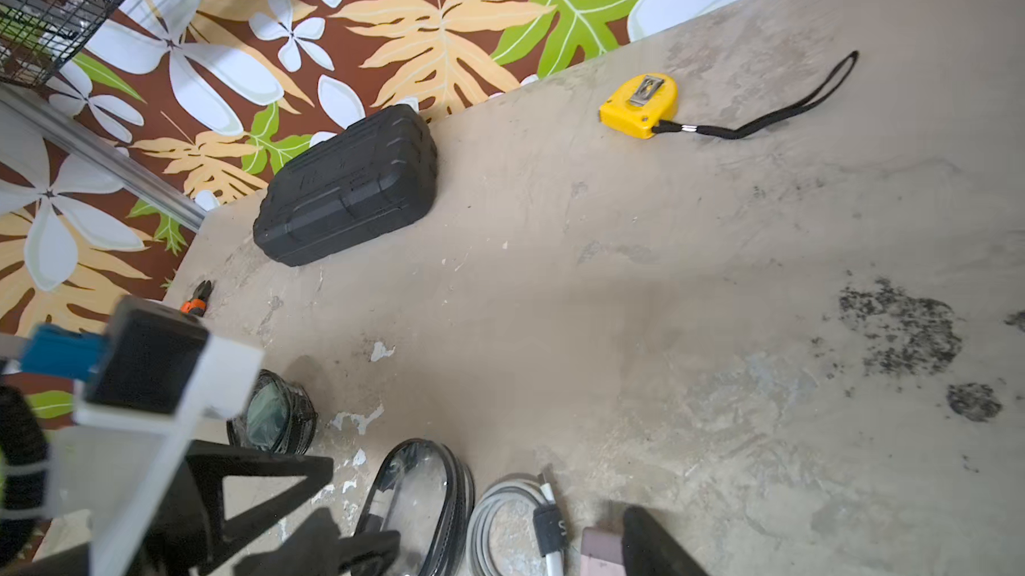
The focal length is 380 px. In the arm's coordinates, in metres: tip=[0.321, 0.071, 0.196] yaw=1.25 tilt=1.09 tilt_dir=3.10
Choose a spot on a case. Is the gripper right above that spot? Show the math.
Case: pixel (355, 188)
Spot straight below the gripper: (607, 553)
Offset right in the picture ~ -0.209 m
Offset up in the picture ~ 0.325 m
Picture right, in the arm's axes = (cos(yaw), sin(yaw)) = (cos(1.25), sin(1.25)) = (0.315, 0.949)
Picture up, in the arm's axes = (-sin(yaw), cos(yaw)) = (-0.949, 0.315)
Move = offset right * picture right + offset up * picture up = -0.209 * (0.315, 0.949) + 0.325 * (-0.949, 0.315) = (-0.374, -0.096) m
New position = tip + move = (0.321, 0.071) + (-0.374, -0.096) = (-0.053, -0.025) m
Distance to move = sqrt((-0.374)**2 + (-0.096)**2) = 0.386 m
Lined up (within 0.02 m)? 0.386 >= 0.02, so no
